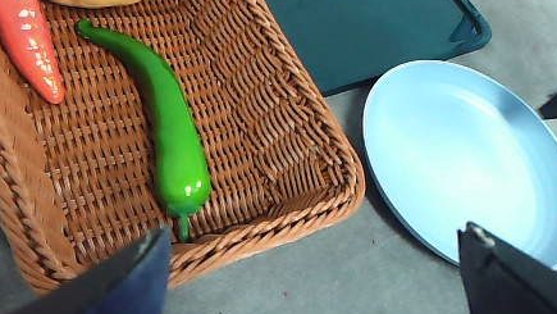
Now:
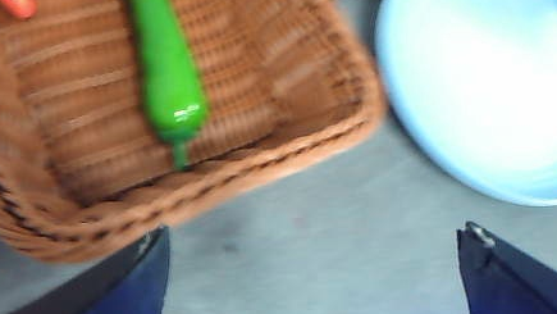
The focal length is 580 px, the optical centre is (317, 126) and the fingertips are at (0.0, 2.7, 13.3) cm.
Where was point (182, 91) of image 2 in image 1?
[191, 169]
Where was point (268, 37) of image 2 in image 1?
[266, 127]
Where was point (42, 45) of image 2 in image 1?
[70, 127]
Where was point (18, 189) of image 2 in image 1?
[48, 245]
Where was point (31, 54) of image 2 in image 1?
[59, 134]
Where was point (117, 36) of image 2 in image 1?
[133, 122]
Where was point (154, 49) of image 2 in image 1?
[167, 131]
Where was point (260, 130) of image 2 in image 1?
[256, 208]
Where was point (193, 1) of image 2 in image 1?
[202, 95]
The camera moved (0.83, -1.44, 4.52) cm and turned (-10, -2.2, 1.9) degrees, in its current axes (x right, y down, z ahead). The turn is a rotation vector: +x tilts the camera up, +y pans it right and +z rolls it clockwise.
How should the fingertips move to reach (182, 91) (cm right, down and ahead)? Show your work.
Match in image 1: (191, 169)
Lens distortion: small
Without the rotation = (191, 169) rotated by (10, 2.2, -1.9) degrees = (214, 71)
Parallax in x = 214 − 182 = 32 px
Pixels from centre = 214 − 317 = -103 px
Depth = (focal length × move right − pixels from centre × move ahead) / parallax = (580 × 0.83 − (-103) × 4.52) / 32 = (481.4 − (-465.56)) / 32 = 946.96 / 32 = 29.6 cm
Right of the camera = (x − centre x) × depth / focal length = (182 − 317) × 29.6 / 580 = -6.9 cm
Down from the camera = (y − centre y) × depth / focal length = (91 − 126) × 29.6 / 580 = -1.8 cm
Offset = (right, down, depth) − fingertips = (-6.9, -1.8, 29.6) − (0.0, 2.7, 13.3) = (-6.9, -4.5, 16.3) cm
Between the fingers? no
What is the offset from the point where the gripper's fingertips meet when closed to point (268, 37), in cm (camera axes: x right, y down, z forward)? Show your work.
Match in image 1: (266, 127)
Lens distortion: small
Without the rotation = (266, 127) rotated by (10, 2.2, -1.9) degrees = (286, 26)
Parallax in x = 286 − 268 = 18 px
Pixels from centre = 286 − 317 = -31 px
Depth = (focal length × move right − pixels from centre × move ahead) / parallax = (580 × 0.83 − (-31) × 4.52) / 18 = (481.4 − (-140.12)) / 18 = 621.52 / 18 = 34.5 cm
Right of the camera = (x − centre x) × depth / focal length = (268 − 317) × 34.5 / 580 = -2.9 cm
Down from the camera = (y − centre y) × depth / focal length = (37 − 126) × 34.5 / 580 = -5.3 cm
Offset = (right, down, depth) − fingertips = (-2.9, -5.3, 34.5) − (0.0, 2.7, 13.3) = (-2.9, -8.0, 21.2) cm
Between the fingers? no
